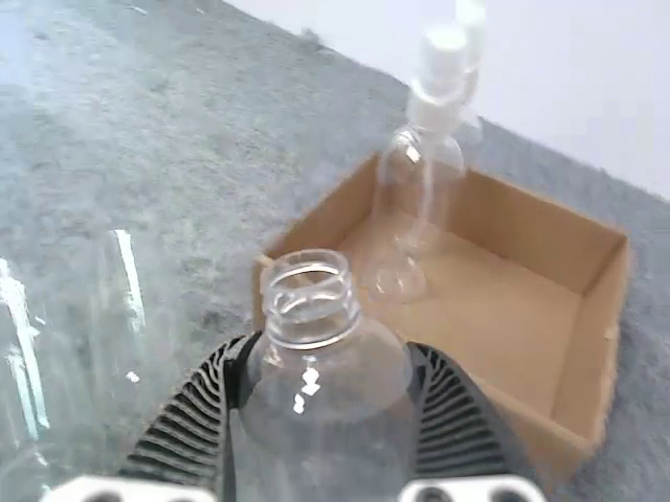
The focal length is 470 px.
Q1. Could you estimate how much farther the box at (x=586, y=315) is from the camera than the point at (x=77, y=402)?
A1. 6.1 centimetres

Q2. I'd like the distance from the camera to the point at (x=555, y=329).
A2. 28.8 centimetres

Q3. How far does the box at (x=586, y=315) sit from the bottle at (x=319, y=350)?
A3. 22.5 centimetres

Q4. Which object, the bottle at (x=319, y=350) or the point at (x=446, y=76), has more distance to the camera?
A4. the point at (x=446, y=76)

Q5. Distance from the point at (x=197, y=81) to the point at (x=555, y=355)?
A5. 39.7 centimetres

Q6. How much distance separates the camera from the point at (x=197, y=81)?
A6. 46.3 centimetres

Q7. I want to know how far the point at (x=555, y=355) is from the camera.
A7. 27.3 centimetres

